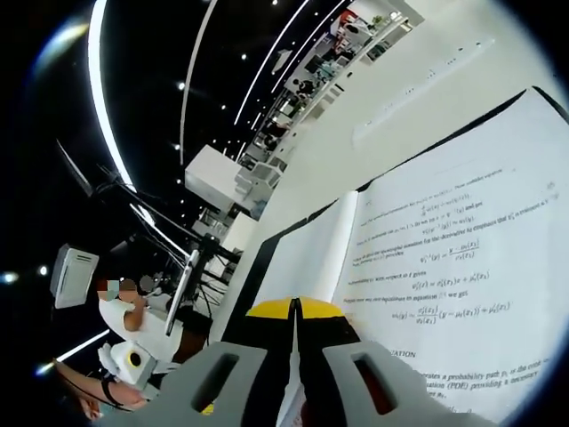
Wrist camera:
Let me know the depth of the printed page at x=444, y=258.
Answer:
61 mm.
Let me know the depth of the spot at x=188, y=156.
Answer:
4035 mm.
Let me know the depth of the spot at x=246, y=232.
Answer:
1936 mm.
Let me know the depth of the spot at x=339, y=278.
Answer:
119 mm.
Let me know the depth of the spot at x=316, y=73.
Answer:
4101 mm.
